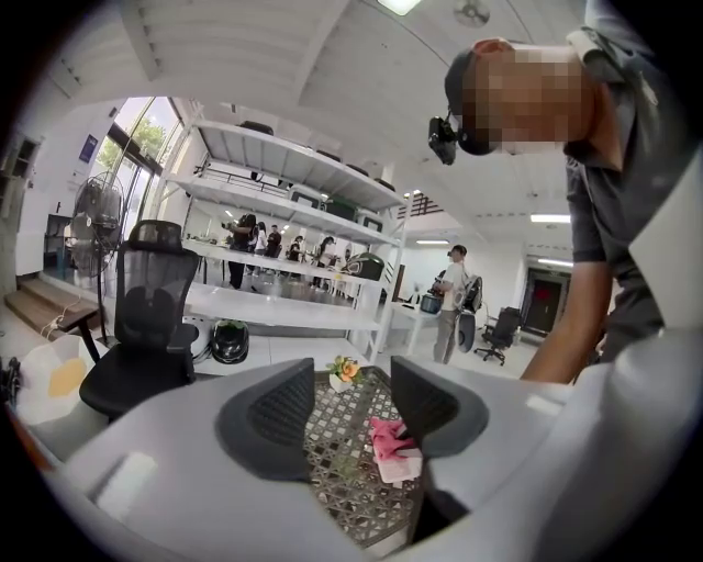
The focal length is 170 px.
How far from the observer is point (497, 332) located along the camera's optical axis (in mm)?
2694

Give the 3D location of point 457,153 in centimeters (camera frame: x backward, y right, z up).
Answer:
(-158.8, 131.5, 159.3)

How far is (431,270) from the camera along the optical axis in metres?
5.10

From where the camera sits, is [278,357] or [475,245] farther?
[475,245]

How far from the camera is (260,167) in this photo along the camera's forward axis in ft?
4.20

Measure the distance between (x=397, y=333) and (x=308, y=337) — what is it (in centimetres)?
146.6

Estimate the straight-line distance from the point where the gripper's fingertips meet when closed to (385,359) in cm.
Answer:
223.1

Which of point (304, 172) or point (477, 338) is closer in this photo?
point (304, 172)

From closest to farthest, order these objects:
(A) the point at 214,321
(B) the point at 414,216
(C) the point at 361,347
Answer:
(A) the point at 214,321
(C) the point at 361,347
(B) the point at 414,216

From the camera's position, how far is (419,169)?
7.007 ft

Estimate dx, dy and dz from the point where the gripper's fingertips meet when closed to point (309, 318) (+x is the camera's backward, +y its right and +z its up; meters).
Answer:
(-1.199, -0.371, -0.277)

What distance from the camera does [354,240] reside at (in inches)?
75.75

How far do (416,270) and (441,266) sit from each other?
2.840ft

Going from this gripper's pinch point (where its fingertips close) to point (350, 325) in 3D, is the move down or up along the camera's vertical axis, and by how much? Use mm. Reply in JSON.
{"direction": "down", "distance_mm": 363}

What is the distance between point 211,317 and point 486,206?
4.50m

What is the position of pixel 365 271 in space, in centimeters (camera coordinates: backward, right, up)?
(-146.9, 10.4, 6.2)

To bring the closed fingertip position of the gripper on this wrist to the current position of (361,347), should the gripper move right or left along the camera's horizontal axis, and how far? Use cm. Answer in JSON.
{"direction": "right", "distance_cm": 9.9}

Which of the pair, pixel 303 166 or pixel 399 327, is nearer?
pixel 303 166

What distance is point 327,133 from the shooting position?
1.57m

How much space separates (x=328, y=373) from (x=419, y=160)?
9.215 feet

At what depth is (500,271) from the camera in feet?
11.43

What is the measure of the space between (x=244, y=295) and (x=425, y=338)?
10.371 feet

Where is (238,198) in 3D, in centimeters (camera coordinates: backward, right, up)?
(-107.4, -90.1, 63.4)

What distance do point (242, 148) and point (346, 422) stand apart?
5.923 ft

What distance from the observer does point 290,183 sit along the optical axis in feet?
5.01

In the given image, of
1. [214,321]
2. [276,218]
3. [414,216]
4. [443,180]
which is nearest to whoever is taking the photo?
[214,321]

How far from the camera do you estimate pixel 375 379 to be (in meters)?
0.66
